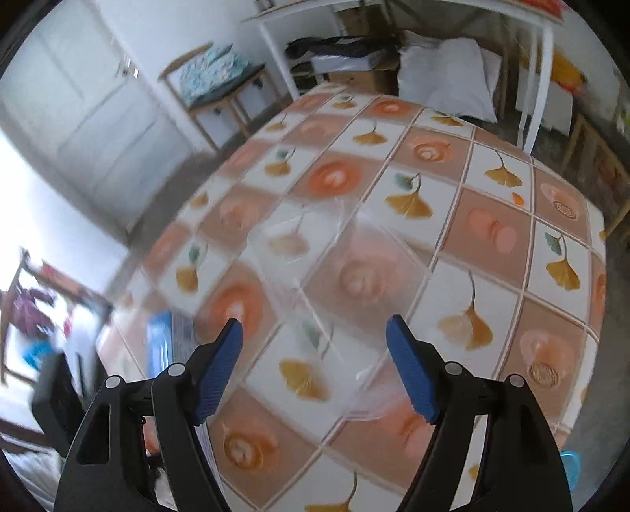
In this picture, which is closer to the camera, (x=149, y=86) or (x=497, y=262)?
(x=497, y=262)

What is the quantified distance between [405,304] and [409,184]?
5.75 inches

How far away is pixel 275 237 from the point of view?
27.8cm

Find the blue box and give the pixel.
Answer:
[161,339]

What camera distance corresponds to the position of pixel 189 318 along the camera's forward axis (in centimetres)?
25.3

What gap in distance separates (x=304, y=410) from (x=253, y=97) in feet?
5.860

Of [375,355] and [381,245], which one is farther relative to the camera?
[381,245]

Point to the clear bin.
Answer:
[334, 284]

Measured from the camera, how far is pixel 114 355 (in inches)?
10.45

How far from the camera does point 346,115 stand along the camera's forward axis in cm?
37.2

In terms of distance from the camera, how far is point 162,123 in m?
1.241

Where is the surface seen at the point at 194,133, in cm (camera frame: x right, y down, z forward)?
(-81.0, -86.9, 135.5)

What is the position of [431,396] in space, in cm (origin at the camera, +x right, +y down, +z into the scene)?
(3.9, 4.4, 6.2)

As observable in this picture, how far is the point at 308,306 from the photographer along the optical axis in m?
0.227

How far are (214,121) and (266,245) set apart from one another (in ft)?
4.655

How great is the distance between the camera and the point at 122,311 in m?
0.301

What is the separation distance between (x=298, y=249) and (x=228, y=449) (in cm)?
22.6

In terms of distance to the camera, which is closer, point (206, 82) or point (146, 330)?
point (146, 330)

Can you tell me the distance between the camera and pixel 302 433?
0.556ft
